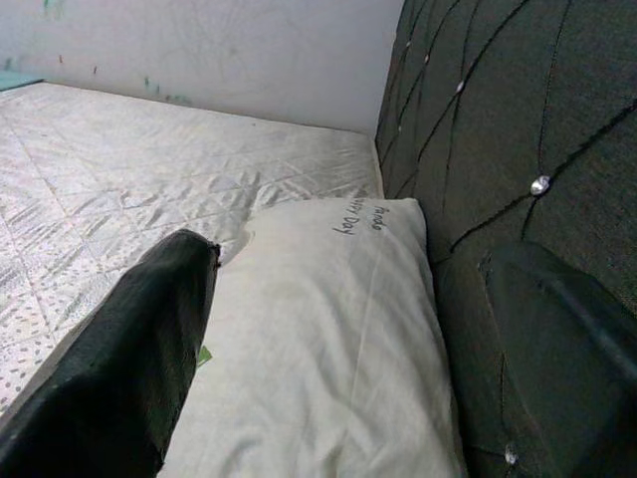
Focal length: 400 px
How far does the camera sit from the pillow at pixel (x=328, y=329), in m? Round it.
The camera is 0.39 m from the pillow at pixel (x=328, y=329).
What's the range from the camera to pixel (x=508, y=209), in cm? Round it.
I'd say 39 cm.
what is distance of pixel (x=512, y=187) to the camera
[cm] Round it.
Pixel (x=512, y=187) sits about 38 cm away.
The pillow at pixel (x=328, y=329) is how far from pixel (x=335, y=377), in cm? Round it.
5 cm
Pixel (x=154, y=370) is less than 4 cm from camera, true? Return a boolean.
False
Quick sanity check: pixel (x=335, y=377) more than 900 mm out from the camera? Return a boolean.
False
